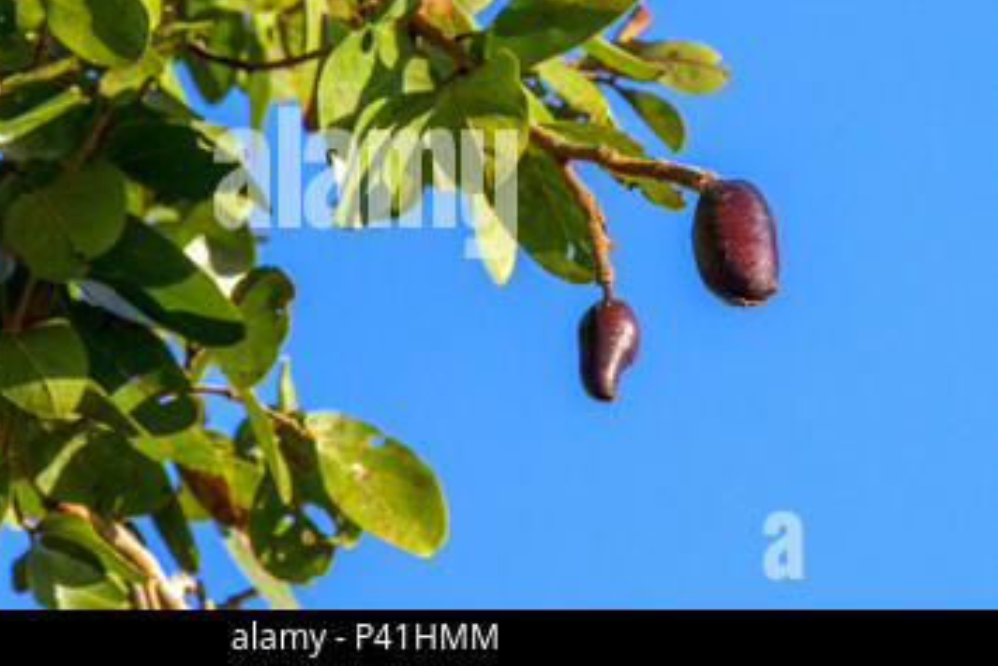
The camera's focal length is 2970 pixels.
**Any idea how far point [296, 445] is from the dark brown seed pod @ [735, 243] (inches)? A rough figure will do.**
10 in

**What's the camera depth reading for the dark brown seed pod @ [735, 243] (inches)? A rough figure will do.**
33 in

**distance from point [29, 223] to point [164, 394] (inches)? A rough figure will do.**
3 in

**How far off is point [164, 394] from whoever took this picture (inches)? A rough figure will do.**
42 in

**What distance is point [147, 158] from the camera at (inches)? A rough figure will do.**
42 in

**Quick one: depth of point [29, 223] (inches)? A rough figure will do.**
41 in

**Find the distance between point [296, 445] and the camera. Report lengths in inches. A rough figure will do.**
41 in

